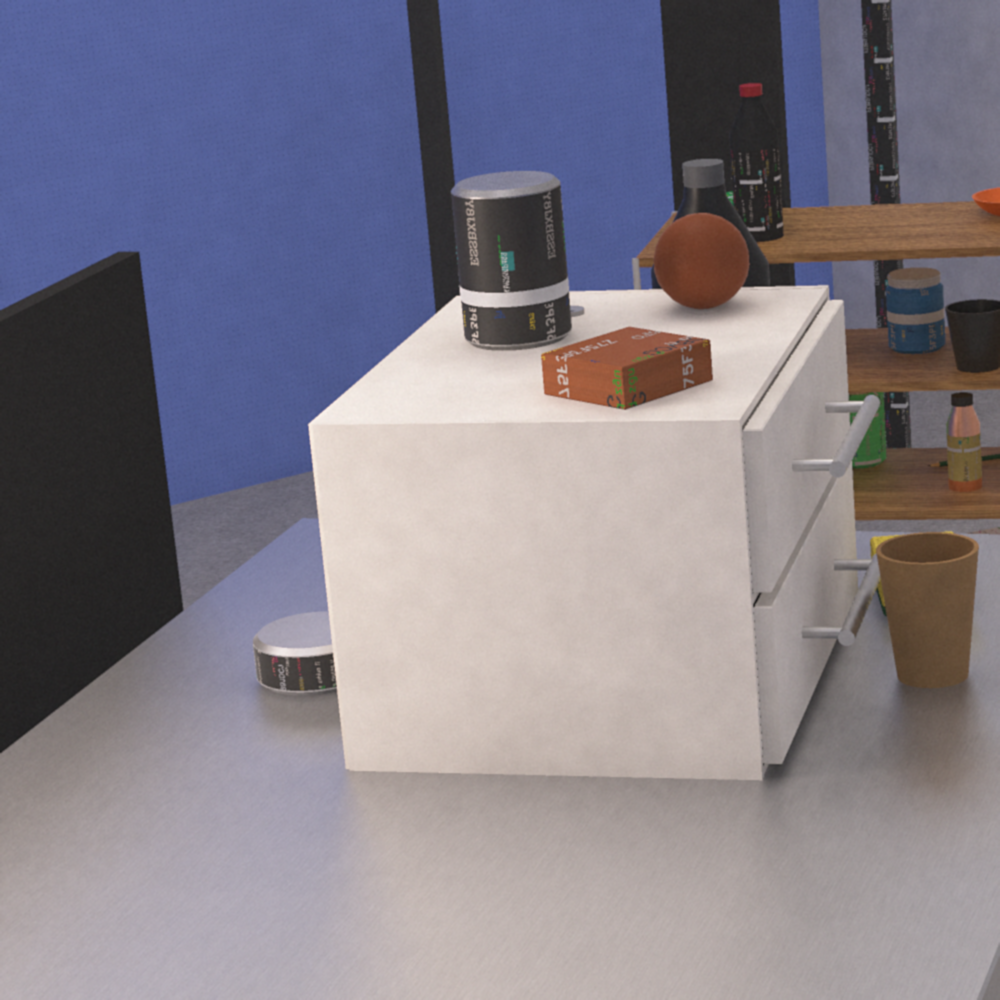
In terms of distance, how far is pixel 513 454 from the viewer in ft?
5.820

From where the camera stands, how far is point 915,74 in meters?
5.883

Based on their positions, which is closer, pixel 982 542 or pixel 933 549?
pixel 933 549

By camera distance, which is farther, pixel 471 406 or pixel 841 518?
pixel 841 518

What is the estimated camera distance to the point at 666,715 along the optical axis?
1.800 metres

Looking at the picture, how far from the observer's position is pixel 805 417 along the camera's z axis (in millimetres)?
1886

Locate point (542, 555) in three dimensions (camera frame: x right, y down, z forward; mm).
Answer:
(26, 34, 1789)

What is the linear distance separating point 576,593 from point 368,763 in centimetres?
18.9

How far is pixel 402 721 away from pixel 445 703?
3.3cm

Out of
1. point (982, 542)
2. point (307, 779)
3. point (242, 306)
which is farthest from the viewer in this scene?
point (242, 306)

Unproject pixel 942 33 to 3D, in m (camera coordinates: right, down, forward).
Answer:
(0.888, -0.936, 5.782)

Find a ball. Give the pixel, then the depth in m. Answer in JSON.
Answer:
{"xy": [701, 261], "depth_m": 1.975}

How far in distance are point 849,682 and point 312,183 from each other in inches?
147.22

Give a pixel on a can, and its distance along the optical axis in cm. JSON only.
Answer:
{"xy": [296, 655], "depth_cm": 199.9}

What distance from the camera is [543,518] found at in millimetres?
1782

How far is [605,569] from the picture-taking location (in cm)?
178.1

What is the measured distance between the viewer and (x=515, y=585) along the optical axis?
1.800 metres

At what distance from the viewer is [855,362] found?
12.990 feet

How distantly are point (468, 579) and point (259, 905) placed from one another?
0.839 feet
